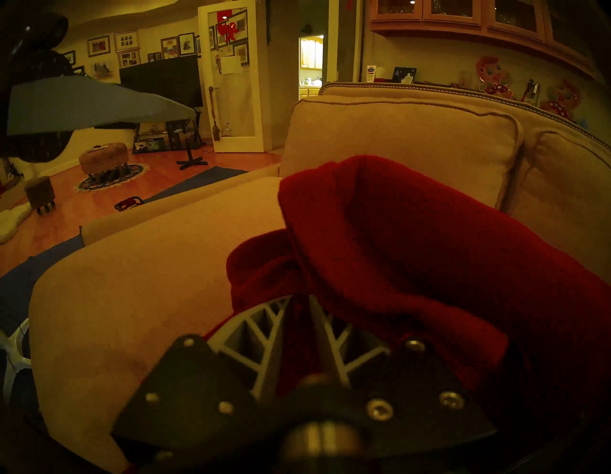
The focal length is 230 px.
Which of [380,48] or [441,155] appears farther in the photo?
[380,48]

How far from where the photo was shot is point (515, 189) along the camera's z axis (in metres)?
0.41

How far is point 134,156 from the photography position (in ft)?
11.66

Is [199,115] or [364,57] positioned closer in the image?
[364,57]

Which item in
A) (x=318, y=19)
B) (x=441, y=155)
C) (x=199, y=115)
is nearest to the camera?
(x=441, y=155)

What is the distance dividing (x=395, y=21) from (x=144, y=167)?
132.88 inches

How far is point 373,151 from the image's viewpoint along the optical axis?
1.772 feet

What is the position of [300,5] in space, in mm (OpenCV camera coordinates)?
(-7, -3045, 2581)

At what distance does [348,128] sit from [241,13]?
3.35 metres

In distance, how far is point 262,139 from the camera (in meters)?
3.27

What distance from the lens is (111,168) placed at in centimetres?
262.5

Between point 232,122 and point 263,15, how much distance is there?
1517mm

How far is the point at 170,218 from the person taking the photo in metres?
0.47

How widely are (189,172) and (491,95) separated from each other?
2941 millimetres

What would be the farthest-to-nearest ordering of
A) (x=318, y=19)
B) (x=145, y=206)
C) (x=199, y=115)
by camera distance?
(x=199, y=115) > (x=318, y=19) > (x=145, y=206)

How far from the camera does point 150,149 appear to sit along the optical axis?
3725mm

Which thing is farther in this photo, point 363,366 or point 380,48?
point 380,48

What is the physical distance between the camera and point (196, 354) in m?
0.07

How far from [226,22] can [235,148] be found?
5.727 feet

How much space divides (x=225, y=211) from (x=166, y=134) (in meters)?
4.37

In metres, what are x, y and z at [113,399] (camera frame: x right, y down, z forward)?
(-0.178, 0.157, 0.174)

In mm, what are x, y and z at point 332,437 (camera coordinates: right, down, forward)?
(7, 44, 45)

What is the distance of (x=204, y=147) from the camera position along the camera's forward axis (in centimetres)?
375.0
